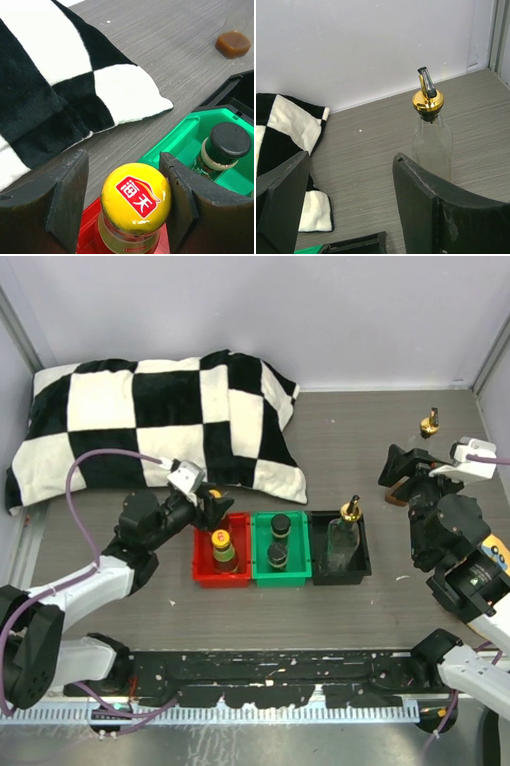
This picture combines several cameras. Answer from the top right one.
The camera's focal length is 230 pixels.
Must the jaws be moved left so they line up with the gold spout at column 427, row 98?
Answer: No.
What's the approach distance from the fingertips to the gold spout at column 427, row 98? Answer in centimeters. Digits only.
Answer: 11
